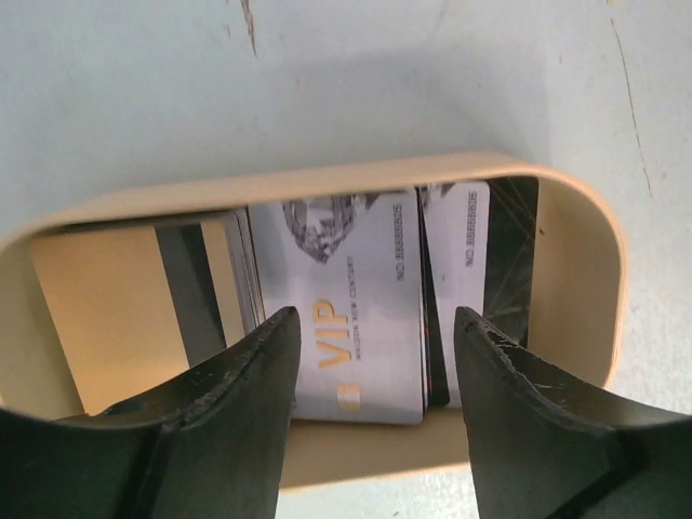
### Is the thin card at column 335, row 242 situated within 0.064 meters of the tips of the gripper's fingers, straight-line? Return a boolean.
true

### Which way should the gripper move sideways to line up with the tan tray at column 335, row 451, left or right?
left

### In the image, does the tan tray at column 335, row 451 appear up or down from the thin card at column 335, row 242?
down

